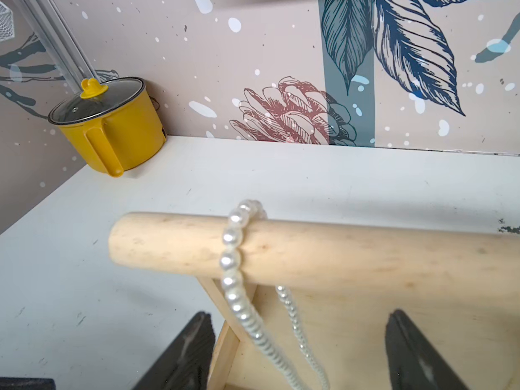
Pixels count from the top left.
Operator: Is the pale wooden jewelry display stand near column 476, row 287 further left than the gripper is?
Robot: no
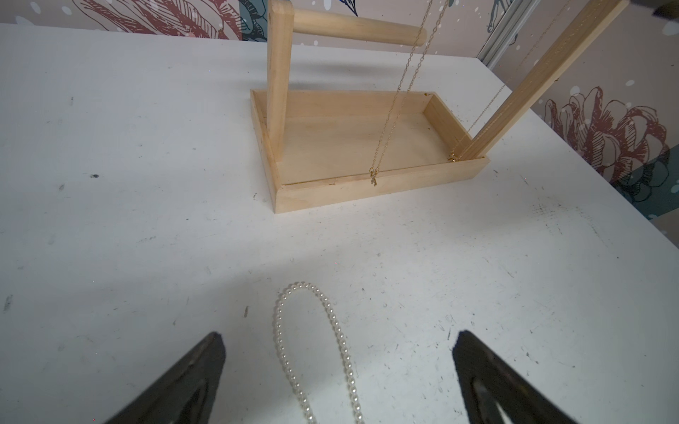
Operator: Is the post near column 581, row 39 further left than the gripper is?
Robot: no
